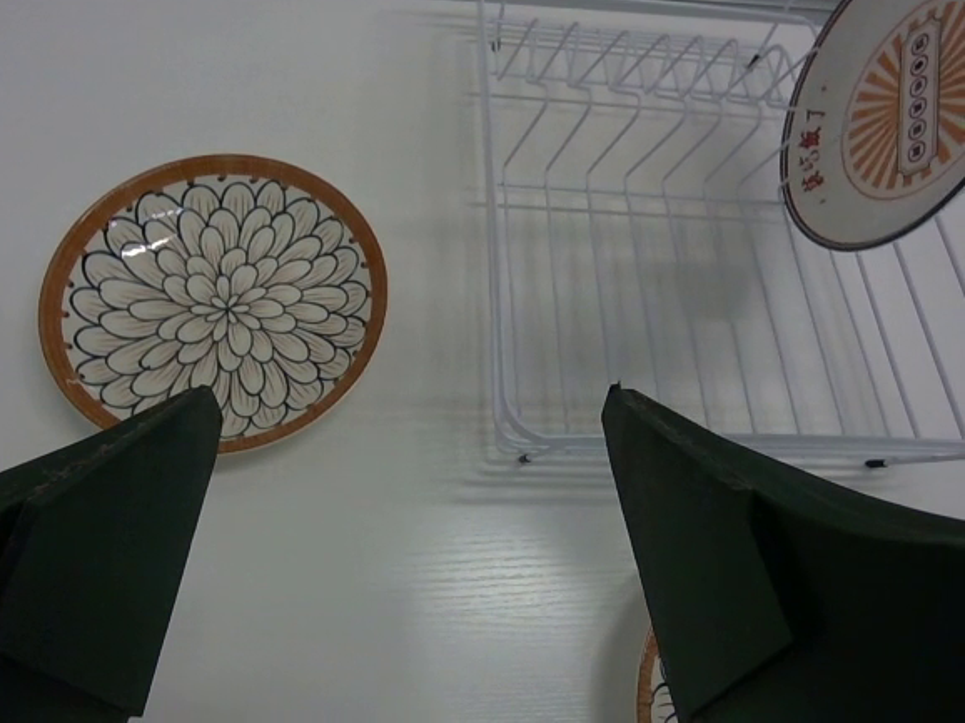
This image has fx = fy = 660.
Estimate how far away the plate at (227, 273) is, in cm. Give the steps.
Actual size ≈ 20.4 cm
Opposite edges: (50, 264), (380, 334)
Size in pixels = sqrt((380 - 50)^2 + (334 - 264)^2) = 337 px
Depth = focal length * actual size / size in pixels = 660 * 20.4 / 337 = 40.0 cm
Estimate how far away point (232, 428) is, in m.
0.376
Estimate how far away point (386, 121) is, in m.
0.514
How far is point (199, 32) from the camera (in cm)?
53.8
